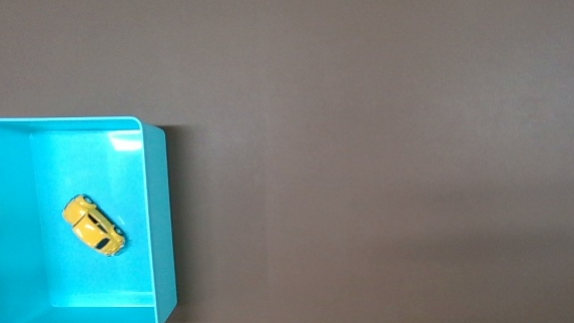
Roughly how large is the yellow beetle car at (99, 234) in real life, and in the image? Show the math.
True size ~ 10.8 cm
Endpoints: (69, 202), (117, 252)
Size in the image = sqrt((117 - 69)**2 + (252 - 202)**2) = 69 px
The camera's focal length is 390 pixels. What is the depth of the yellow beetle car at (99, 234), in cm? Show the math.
Depth = focal length * true size / size in the image = 390 * 10.8 / 69 = 61.0 cm
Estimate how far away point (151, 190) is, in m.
0.559
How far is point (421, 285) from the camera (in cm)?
66.2
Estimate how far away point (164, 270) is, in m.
0.610
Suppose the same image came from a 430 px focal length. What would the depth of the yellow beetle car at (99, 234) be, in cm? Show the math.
Depth = focal length * true size / size in the image = 430 * 10.8 / 69 = 67.3 cm
